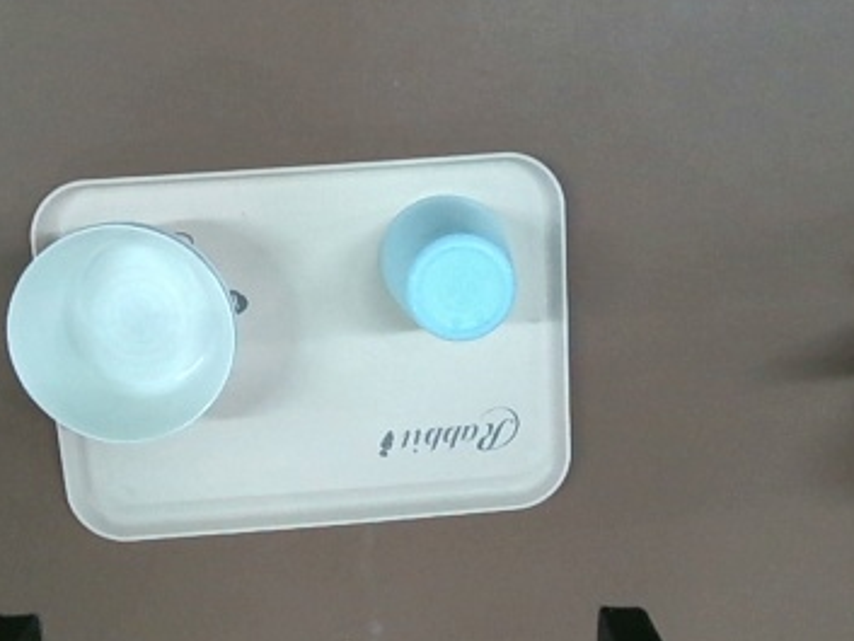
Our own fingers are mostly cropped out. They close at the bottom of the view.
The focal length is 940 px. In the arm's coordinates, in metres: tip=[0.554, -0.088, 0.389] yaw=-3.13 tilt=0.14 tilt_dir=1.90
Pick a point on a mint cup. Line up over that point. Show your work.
Mint cup: pixel (122, 335)
Where the gripper would land: (337, 235)
Gap right in the picture: about -0.125 m
Gap up in the picture: about -0.051 m
Picture right, in the arm's axes = (cos(yaw), sin(yaw)) = (cos(-3.13), sin(-3.13)) = (-1.000, -0.012)
Picture up, in the arm's axes = (-sin(yaw), cos(yaw)) = (0.012, -1.000)
Move = gap right * picture right + gap up * picture up = -0.125 * (-1.000, -0.012) + (-0.051) * (0.012, -1.000) = (0.124, 0.052) m
Goal = tip + move = (0.554, -0.088) + (0.124, 0.052) = (0.678, -0.036) m
Length of the move = sqrt(0.124^2 + 0.052^2) = 0.134 m
Lined up before moving (within 0.02 m)? 0.134 >= 0.02, so no
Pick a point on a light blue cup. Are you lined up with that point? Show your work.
Light blue cup: pixel (451, 274)
Where the gripper would land: (337, 235)
Gap right in the picture: about 0.053 m
Gap up in the picture: about 0.001 m
Picture right, in the arm's axes = (cos(yaw), sin(yaw)) = (cos(-3.13), sin(-3.13)) = (-1.000, -0.012)
Picture up, in the arm's axes = (-sin(yaw), cos(yaw)) = (0.012, -1.000)
Move = gap right * picture right + gap up * picture up = 0.053 * (-1.000, -0.012) + 0.001 * (0.012, -1.000) = (-0.053, -0.002) m
Goal = tip + move = (0.554, -0.088) + (-0.053, -0.002) = (0.501, -0.090) m
Length of the move = sqrt((-0.053)^2 + (-0.002)^2) = 0.053 m
Lined up (within 0.02 m)? 0.053 >= 0.02, so no
